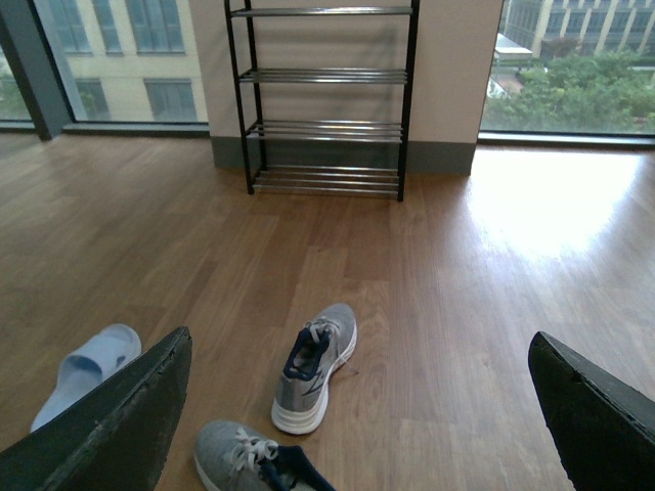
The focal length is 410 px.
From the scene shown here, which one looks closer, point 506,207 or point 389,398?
point 389,398

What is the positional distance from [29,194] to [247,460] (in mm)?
1316

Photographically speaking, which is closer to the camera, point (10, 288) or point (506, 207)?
point (10, 288)

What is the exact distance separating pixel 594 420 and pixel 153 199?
4.570 feet

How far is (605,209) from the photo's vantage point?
4.164 ft

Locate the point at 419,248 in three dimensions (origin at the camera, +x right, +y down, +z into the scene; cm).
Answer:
(24.1, -0.6, 108.0)

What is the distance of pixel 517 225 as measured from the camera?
46.66 inches

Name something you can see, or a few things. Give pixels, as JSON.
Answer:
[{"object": "pale wall", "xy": [450, 71]}]

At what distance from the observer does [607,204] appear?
51.03 inches

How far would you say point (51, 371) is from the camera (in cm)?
73.6

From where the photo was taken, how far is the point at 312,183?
141.5 centimetres

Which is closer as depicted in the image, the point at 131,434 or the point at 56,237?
the point at 131,434

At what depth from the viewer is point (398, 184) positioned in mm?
1386

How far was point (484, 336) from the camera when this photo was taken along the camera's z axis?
2.637 ft

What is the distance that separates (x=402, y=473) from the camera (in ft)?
1.903

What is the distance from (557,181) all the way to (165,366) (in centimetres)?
162.8

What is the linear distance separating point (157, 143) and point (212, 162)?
365mm

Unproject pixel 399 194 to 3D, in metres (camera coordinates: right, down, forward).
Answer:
(0.230, -0.178, 1.307)
